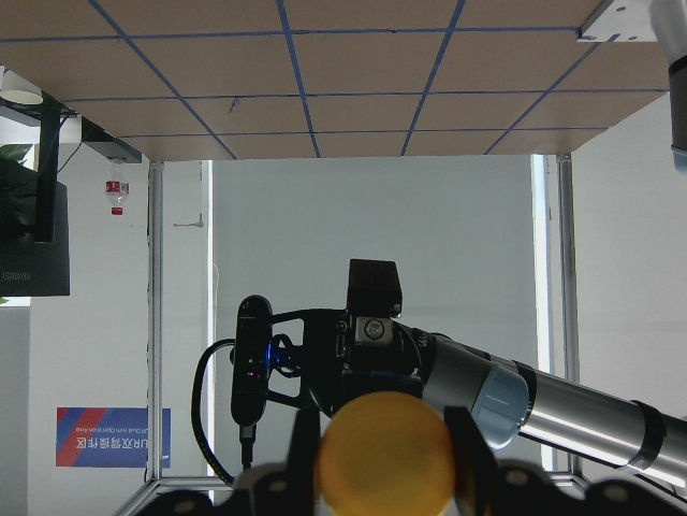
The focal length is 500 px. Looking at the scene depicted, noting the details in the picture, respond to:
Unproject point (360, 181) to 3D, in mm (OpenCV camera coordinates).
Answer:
(70, -375, 2435)

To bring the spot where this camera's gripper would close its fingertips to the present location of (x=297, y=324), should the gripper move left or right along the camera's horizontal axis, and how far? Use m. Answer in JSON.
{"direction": "left", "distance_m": 0.046}

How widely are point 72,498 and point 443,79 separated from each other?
2.580 meters

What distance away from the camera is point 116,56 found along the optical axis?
0.792 m

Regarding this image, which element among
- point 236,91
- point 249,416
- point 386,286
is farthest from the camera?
point 236,91

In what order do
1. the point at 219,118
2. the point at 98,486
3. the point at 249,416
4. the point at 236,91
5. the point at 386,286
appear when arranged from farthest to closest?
the point at 98,486 → the point at 219,118 → the point at 236,91 → the point at 249,416 → the point at 386,286

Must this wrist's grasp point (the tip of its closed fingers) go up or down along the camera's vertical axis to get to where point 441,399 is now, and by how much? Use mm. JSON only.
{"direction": "down", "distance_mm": 66}

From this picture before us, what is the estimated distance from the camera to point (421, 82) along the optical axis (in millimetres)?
927

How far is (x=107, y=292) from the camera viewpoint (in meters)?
2.445

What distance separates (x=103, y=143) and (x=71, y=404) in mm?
1663

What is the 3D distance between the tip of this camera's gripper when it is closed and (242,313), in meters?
0.216

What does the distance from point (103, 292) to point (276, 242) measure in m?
0.882

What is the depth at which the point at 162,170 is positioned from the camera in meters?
1.430

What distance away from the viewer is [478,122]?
1164 millimetres

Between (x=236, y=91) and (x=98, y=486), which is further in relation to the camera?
(x=98, y=486)

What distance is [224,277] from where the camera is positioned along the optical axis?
245.6cm

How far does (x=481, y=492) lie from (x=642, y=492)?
3.3 cm

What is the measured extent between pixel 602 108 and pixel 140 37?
929 mm

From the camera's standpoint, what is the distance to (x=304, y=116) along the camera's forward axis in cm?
110.2

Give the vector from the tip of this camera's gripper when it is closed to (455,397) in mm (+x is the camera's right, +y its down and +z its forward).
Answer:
(84, 64, 277)

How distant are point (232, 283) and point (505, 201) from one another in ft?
4.511

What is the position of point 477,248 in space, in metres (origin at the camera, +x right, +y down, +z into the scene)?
(0.625, -0.044, 2.377)

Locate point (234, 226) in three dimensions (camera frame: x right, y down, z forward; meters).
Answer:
(-0.549, -0.157, 2.467)

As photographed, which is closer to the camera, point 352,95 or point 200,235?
point 352,95

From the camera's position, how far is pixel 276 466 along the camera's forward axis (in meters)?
0.121

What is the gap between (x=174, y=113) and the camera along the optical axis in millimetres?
1059

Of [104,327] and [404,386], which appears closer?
[404,386]
